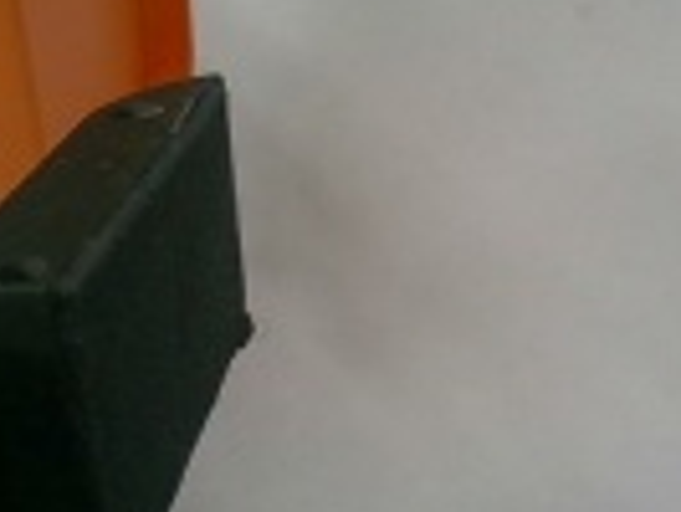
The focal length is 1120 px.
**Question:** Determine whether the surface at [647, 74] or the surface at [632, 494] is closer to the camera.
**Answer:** the surface at [632, 494]

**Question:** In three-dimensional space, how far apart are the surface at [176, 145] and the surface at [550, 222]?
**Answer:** about 15.6 cm

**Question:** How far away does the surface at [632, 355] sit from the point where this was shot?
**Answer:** about 21.3 cm

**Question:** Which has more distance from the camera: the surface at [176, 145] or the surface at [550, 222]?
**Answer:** the surface at [550, 222]

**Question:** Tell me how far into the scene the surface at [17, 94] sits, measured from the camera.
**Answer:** about 16.0 cm

